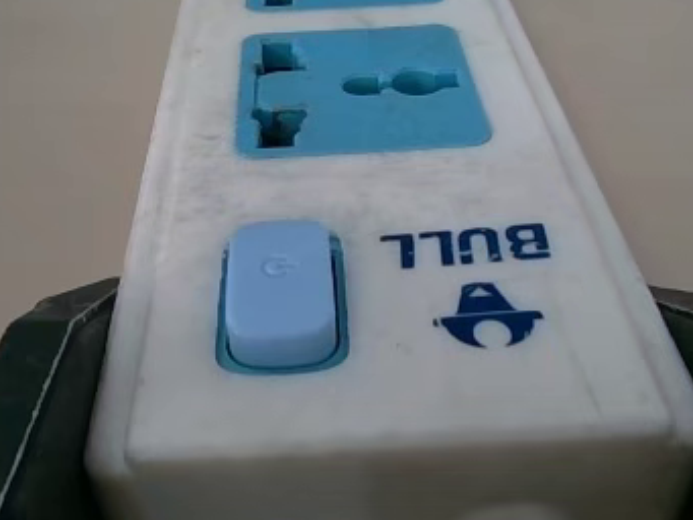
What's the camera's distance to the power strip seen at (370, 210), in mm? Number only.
89
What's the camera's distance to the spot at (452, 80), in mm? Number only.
113
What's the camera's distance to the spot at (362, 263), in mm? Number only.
83
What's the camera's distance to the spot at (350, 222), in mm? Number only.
88
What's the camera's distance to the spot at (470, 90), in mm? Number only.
109
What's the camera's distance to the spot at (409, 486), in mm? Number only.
71
